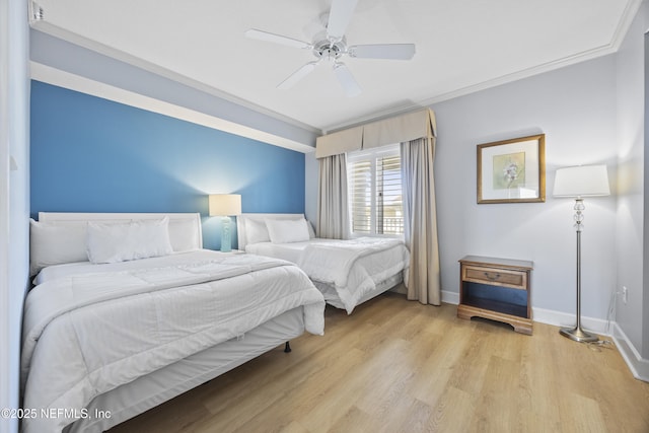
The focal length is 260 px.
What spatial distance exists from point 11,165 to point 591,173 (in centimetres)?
324

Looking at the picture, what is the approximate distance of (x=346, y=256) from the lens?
8.54ft

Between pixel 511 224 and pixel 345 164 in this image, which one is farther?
pixel 345 164

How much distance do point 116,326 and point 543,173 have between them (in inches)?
137

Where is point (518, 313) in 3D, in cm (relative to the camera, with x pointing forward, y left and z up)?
(251, -188, -94)

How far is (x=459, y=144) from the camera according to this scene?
308 centimetres

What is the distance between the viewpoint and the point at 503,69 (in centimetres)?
260

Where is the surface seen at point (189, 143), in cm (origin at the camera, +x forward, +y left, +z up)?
(323, 169, 91)

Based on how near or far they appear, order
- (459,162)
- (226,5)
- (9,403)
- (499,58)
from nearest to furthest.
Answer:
(9,403) < (226,5) < (499,58) < (459,162)

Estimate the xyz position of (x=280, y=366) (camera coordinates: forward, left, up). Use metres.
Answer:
(1.87, 0.32, -1.08)

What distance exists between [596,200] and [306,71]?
2.80 metres

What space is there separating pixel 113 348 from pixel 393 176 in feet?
11.1

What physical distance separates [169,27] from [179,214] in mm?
1860

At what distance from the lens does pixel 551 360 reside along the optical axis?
1.92 meters

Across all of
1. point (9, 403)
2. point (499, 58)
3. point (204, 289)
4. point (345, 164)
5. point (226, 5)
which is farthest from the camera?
point (345, 164)

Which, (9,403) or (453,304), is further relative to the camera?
(453,304)

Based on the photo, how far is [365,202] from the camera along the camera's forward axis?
13.1ft

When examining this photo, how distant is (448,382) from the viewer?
5.53 feet

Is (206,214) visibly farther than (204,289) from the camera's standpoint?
Yes

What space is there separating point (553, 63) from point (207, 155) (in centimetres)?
390

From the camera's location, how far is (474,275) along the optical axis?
2.63 meters

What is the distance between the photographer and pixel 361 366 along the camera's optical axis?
6.15 ft

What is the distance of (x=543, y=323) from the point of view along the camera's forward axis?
8.38 ft
